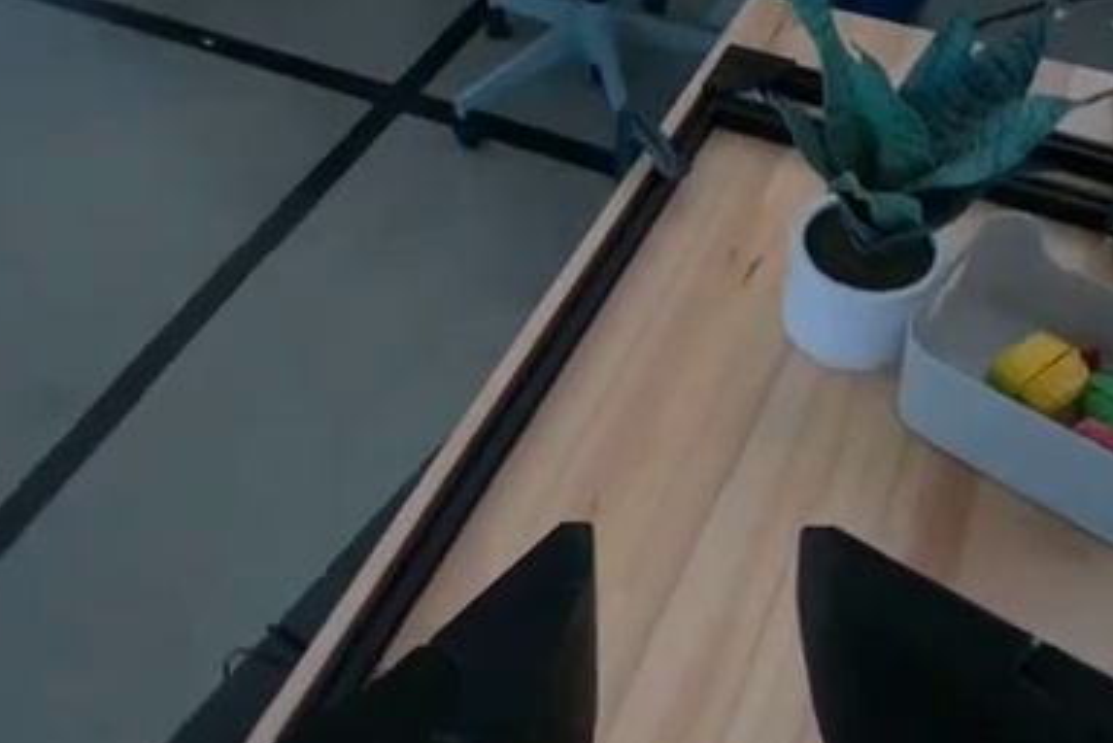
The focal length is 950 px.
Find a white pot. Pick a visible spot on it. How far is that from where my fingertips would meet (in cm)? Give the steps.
Where the fingertips would meet: at (701, 577), depth ≈ 11.0 cm
White pot: at (843, 319), depth ≈ 59.6 cm
Ahead = object depth - fingertip depth = 59.6 - 11.0 = 48.6 cm
Right of the fingertips ≈ 13.5 cm
Down from the fingertips ≈ -7.8 cm
Straight-line distance = √(ahead² + right² + down²) = √(48.6² + 13.5² + (-7.8)²) = 51.0 cm
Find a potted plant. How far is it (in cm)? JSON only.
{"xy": [907, 144], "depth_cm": 49.6}
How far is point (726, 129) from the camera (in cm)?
77.7
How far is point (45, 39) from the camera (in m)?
2.444
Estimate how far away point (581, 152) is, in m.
2.103
